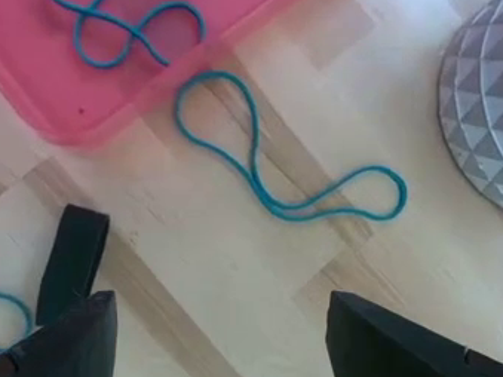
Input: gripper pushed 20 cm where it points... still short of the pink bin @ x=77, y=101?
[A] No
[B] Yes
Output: [A] No
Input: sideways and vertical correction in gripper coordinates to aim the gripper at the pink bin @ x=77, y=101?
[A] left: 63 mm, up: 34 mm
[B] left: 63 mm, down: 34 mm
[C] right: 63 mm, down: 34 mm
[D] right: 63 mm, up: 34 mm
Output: [A] left: 63 mm, up: 34 mm
